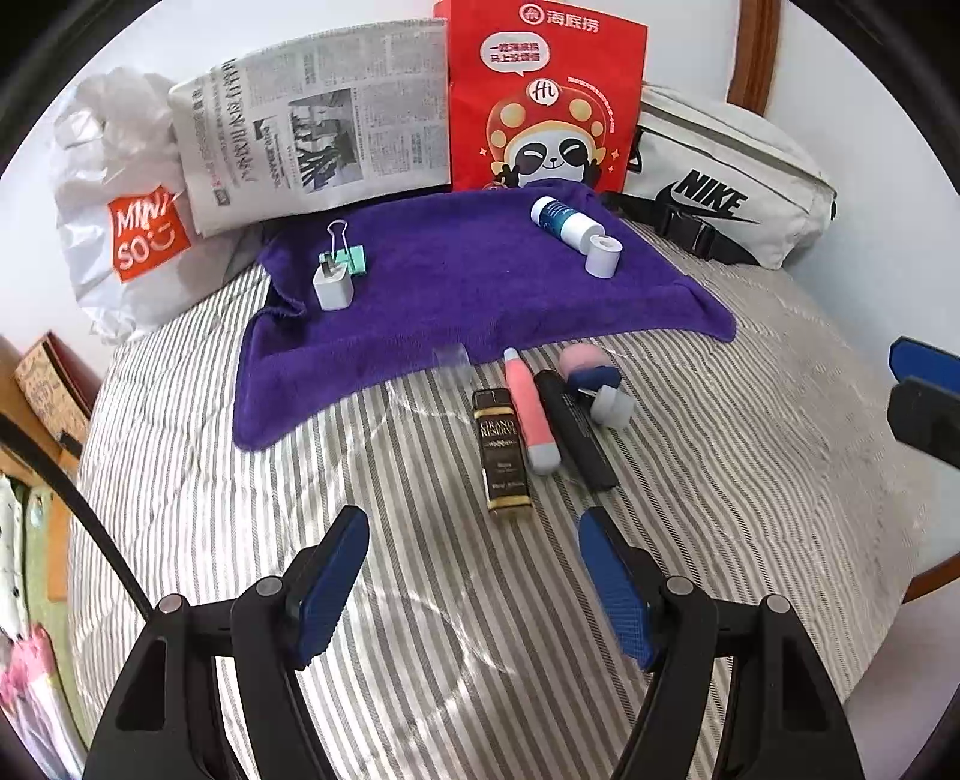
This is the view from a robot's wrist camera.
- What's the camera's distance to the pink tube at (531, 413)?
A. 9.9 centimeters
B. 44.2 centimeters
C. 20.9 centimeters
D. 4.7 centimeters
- C. 20.9 centimeters
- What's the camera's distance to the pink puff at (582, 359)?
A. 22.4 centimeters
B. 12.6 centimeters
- A. 22.4 centimeters
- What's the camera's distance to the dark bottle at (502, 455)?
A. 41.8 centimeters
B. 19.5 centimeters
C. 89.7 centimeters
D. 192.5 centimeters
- B. 19.5 centimeters
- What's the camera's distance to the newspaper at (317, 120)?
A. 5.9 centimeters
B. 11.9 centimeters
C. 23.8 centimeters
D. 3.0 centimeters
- C. 23.8 centimeters
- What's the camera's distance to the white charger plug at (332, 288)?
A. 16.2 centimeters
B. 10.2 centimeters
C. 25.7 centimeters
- C. 25.7 centimeters
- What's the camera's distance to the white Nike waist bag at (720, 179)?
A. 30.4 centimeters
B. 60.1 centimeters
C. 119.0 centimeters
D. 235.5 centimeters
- A. 30.4 centimeters
